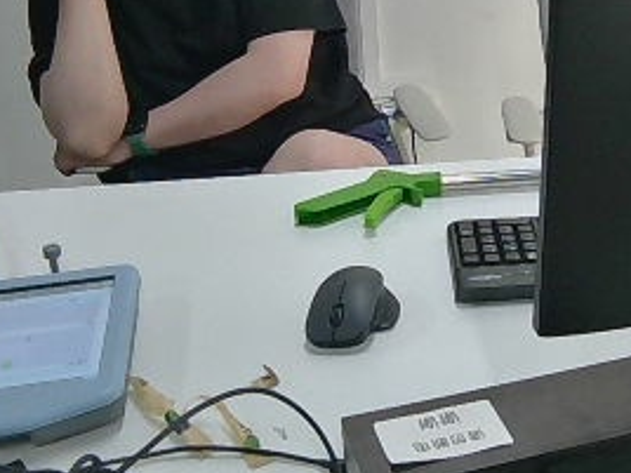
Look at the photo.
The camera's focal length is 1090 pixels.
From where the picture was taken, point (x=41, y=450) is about 832 mm away.
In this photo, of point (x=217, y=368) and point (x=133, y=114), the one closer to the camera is point (x=217, y=368).
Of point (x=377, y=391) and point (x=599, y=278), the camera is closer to point (x=599, y=278).
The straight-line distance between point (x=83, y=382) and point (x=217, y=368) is 109 mm.
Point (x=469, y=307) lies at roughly 954 mm from the camera.
